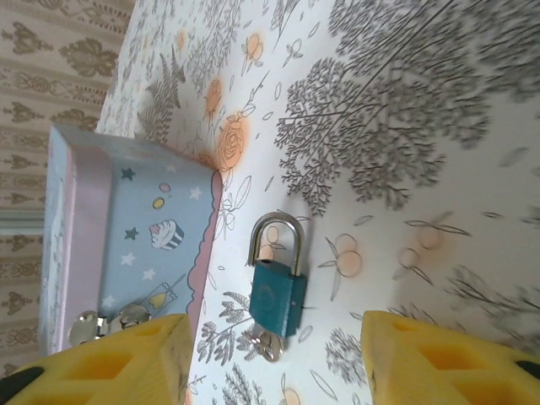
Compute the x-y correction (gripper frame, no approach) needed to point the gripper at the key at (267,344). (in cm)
0.3 cm to the left; 4.0 cm down
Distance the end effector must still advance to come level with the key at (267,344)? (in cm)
roughly 3.0 cm
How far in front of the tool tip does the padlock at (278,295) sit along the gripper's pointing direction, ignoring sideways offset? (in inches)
roughly 1.3 in
